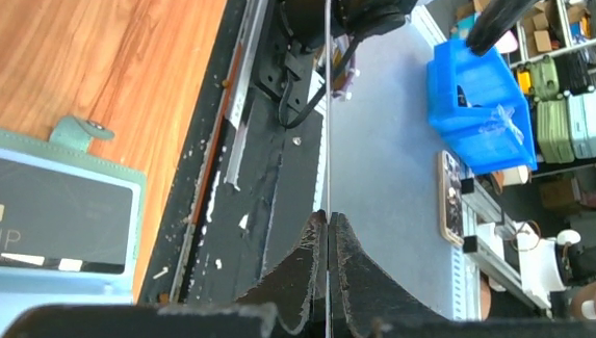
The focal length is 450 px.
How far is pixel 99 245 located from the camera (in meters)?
0.27

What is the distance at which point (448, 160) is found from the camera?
2.422 ft

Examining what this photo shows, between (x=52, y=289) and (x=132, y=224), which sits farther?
(x=132, y=224)

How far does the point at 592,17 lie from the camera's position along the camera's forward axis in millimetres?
4047

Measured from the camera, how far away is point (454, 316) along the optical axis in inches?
25.93

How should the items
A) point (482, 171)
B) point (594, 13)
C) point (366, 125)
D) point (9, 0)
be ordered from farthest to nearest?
point (594, 13), point (482, 171), point (366, 125), point (9, 0)

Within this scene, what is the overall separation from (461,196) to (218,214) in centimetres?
53.2

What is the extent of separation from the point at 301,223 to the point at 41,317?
0.39m

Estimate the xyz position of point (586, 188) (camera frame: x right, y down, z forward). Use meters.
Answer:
(2.849, 0.196, 4.213)

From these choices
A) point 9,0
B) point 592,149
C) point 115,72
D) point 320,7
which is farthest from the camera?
point 592,149

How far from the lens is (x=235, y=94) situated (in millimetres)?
400

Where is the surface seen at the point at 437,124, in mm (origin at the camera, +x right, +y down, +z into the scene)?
(230, -74, 724)

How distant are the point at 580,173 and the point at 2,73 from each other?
4998mm

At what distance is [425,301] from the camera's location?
0.60 m

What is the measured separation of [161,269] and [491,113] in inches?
21.80

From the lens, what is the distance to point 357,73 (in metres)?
0.57

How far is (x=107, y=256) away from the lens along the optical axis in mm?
273

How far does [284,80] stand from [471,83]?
0.49m

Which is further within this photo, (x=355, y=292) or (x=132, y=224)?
(x=132, y=224)

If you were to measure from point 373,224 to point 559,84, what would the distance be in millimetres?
4106

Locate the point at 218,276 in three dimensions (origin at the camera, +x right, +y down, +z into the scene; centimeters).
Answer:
(-5.9, 8.0, 34.4)

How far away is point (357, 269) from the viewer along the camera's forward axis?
0.09 metres
